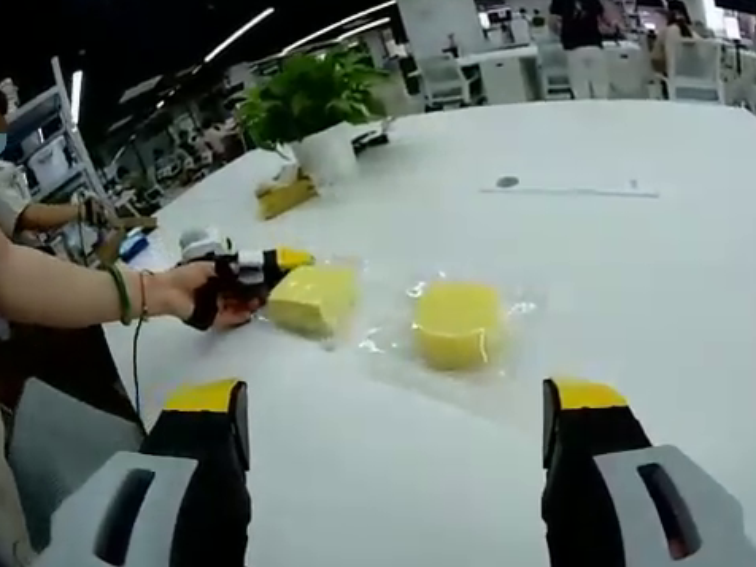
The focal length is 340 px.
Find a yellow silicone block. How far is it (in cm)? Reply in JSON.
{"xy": [458, 315], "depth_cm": 27.5}
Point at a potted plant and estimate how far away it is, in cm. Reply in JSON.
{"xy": [305, 108], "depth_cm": 62.8}
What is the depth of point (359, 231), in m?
0.545
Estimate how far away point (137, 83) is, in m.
4.006
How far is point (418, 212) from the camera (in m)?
0.539
